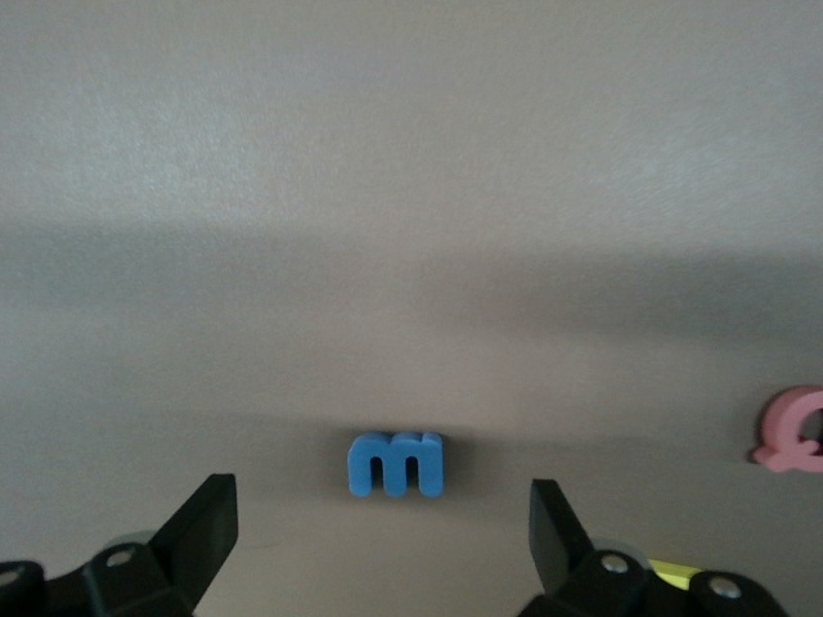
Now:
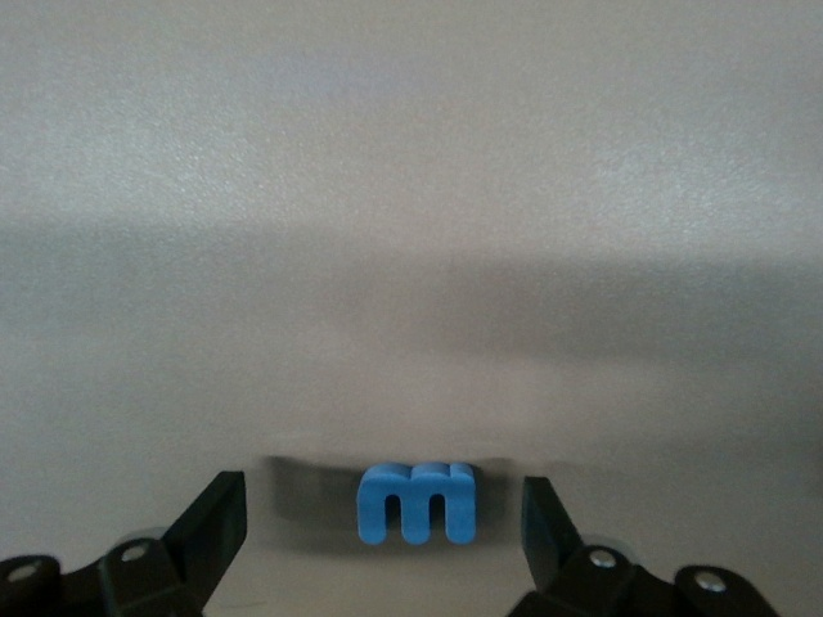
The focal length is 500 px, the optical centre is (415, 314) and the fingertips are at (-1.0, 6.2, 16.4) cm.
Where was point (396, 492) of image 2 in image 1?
[379, 455]
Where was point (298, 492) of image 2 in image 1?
[297, 452]
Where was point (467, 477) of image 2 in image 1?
[435, 443]
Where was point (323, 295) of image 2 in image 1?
[316, 287]
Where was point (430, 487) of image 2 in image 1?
[405, 451]
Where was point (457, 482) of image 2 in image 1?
[427, 447]
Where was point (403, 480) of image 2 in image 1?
[384, 445]
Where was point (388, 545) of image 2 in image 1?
[375, 497]
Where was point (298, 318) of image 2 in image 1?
[296, 308]
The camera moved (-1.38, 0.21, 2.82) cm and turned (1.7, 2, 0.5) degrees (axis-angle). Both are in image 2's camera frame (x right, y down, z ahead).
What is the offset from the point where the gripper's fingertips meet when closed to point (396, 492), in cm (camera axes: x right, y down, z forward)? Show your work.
Same point in image 1: (379, 455)
Lens distortion: small
With the camera's turn undone = (379, 455) rotated by (-1.7, -2, -0.5) degrees = (362, 472)
Disparity in x = 362 − 396 = -34 px
Pixels from centre = 362 − 415 = -53 px
Depth = (focal length × move right − pixels from centre × move ahead) / disparity = (500 × (-1.38) − (-53) × 2.82) / (-34) = (-690 − (-149.46)) / (-34) = -540.54 / (-34) = 15.9 cm
Right of the camera = (x − centre x) × depth / focal length = (396 − 415) × 15.9 / 500 = -0.6 cm
Down from the camera = (y − centre y) × depth / focal length = (492 − 314) × 15.9 / 500 = 5.7 cm
From the fingertips = (right, down, depth) − fingertips = (-0.6, 5.7, 15.9) − (-1.0, 6.2, 16.4) = (0.4, -0.5, -0.5) cm
Between the fingers? yes
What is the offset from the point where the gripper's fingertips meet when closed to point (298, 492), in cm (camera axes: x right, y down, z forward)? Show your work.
Same point in image 1: (297, 452)
Lens distortion: small
With the camera's turn undone = (297, 452) rotated by (-1.7, -2, -0.5) degrees = (279, 471)
Disparity in y = 471 − 492 = -21 px
Pixels from centre = 471 − 314 = 157 px
Depth = (focal length × move down − pixels from centre × move ahead) / disparity = (500 × 0.21 − 157 × 2.82) / (-21) = (105 − 442.74) / (-21) = -337.74 / (-21) = 16.1 cm
Right of the camera = (x − centre x) × depth / focal length = (298 − 415) × 16.1 / 500 = -3.8 cm
Down from the camera = (y − centre y) × depth / focal length = (492 − 314) × 16.1 / 500 = 5.7 cm
From the fingertips = (right, down, depth) − fingertips = (-3.8, 5.7, 16.1) − (-1.0, 6.2, 16.4) = (-2.8, -0.5, -0.3) cm
Between the fingers? maybe
